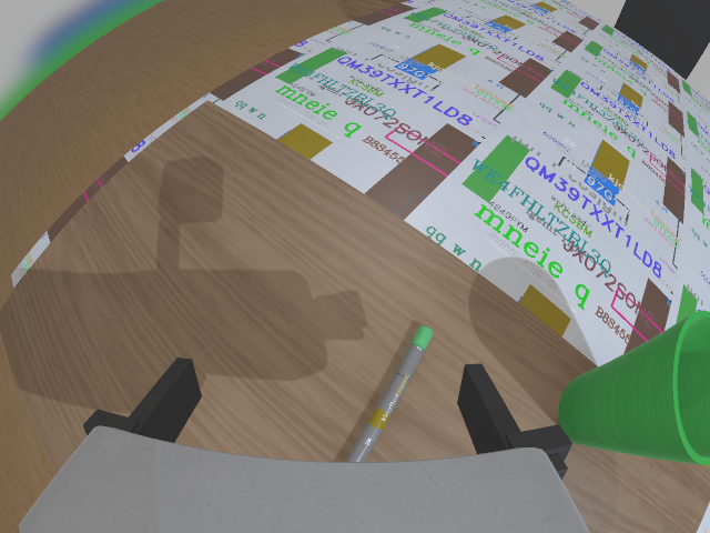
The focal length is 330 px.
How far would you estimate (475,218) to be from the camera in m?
0.219

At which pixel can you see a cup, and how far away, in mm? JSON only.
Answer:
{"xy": [647, 398], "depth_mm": 87}

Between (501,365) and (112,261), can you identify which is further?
(112,261)

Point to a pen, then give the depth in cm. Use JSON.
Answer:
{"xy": [391, 395], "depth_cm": 16.2}

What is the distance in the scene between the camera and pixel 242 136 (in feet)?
0.842

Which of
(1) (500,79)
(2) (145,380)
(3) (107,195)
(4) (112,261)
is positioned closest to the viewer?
(2) (145,380)

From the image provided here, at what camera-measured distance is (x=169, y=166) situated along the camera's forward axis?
245 millimetres

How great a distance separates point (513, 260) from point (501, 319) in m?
0.043

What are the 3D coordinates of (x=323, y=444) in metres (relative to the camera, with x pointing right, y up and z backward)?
(-0.017, -0.095, -0.159)

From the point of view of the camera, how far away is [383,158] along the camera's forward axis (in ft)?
0.796

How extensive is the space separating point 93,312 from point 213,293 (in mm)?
104

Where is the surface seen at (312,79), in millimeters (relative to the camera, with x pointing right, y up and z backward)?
(-42, 185, -291)

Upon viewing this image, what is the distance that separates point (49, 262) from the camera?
20.7 cm

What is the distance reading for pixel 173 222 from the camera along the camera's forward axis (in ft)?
0.722

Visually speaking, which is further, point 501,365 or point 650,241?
point 650,241

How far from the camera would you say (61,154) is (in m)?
1.465

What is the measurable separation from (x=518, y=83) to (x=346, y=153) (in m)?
0.226

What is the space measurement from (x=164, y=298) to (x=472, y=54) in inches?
15.68

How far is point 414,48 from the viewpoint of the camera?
1.055 feet
